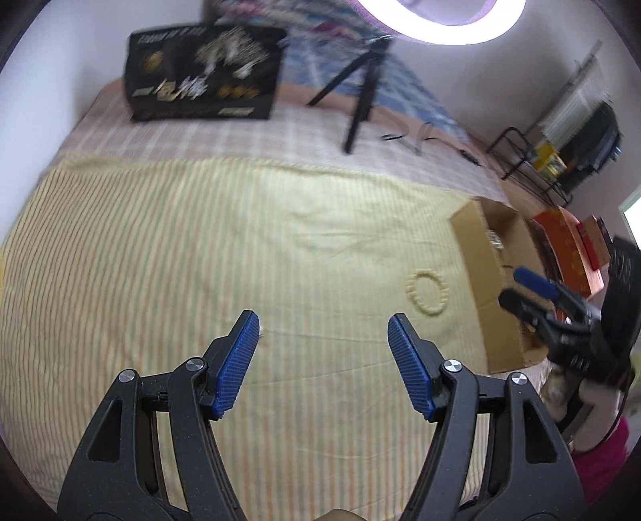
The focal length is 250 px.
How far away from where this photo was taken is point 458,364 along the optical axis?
2.85 inches

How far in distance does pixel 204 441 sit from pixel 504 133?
2215 millimetres

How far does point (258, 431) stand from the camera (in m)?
0.157

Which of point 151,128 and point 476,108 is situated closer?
point 151,128

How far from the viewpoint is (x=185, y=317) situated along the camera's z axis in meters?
0.180

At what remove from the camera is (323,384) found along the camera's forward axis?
193mm

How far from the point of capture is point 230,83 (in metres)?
0.267

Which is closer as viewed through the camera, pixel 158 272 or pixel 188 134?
pixel 158 272

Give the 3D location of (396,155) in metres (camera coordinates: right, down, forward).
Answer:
(0.131, -0.171, 0.395)

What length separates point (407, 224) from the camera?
1.035 ft

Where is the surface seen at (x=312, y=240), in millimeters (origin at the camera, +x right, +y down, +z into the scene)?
(-9, -13, 257)

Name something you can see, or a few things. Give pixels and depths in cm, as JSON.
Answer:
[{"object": "box", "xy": [487, 261], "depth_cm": 27.5}]

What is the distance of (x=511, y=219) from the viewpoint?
1.203ft

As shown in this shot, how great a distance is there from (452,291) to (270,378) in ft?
0.798

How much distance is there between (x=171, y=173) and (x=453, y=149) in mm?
604

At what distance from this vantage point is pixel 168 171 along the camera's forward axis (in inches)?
9.15

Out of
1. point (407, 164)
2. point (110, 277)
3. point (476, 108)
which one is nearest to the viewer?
point (110, 277)

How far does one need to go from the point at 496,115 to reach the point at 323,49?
67.03 inches
